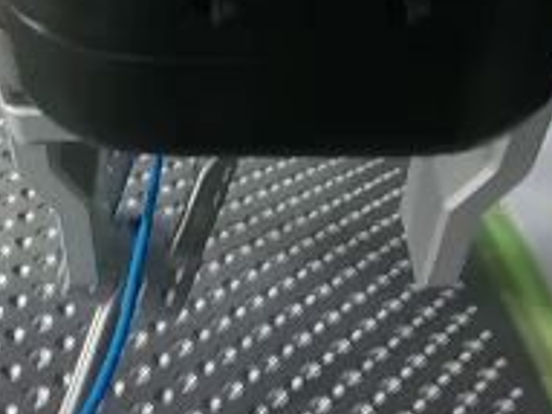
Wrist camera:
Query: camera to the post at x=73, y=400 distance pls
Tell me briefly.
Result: Looks like 9.1 inches.
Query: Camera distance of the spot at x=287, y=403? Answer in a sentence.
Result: Its depth is about 14.3 inches.
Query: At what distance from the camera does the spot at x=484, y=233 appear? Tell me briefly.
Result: About 22.3 inches.
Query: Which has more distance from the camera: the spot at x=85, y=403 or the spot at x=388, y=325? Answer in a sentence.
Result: The spot at x=388, y=325 is more distant.
